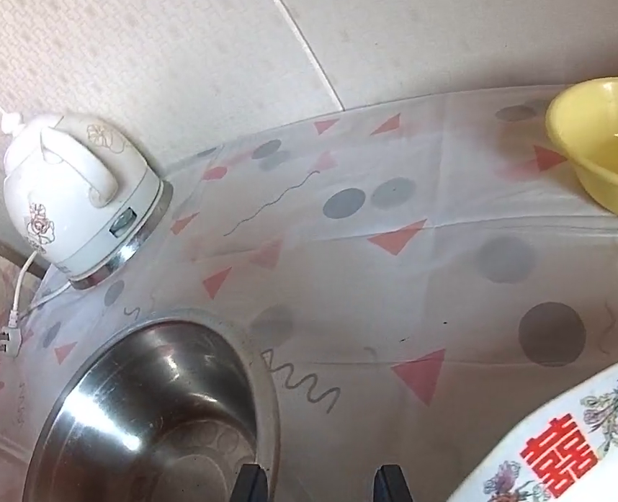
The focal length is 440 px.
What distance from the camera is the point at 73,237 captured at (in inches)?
15.22

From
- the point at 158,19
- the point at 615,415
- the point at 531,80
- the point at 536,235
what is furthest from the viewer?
the point at 158,19

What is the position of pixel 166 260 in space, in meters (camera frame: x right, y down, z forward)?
(-0.123, 0.005, 0.371)

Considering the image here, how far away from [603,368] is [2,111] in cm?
68.0

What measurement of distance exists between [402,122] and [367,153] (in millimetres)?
45

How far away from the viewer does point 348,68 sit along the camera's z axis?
1.276 feet

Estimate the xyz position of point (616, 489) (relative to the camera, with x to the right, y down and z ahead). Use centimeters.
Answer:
(9.7, 6.7, 9.8)

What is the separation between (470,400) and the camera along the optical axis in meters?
0.169

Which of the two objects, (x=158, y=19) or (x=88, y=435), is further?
(x=158, y=19)

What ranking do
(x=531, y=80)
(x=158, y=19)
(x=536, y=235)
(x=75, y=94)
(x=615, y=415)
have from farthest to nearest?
(x=75, y=94)
(x=158, y=19)
(x=531, y=80)
(x=536, y=235)
(x=615, y=415)

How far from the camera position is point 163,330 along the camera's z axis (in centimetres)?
21.5

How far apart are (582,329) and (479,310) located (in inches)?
1.99

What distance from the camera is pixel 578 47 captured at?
0.302 m

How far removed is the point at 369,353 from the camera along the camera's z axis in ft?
0.692

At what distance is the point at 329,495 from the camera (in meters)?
0.168

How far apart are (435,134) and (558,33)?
0.153 m

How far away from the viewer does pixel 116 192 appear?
398mm

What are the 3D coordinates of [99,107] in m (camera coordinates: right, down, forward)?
(-0.243, -0.183, 0.469)

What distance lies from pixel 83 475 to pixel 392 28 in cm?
40.1

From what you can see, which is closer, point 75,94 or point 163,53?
point 163,53

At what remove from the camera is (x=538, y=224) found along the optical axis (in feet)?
0.714

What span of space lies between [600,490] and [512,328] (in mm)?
91
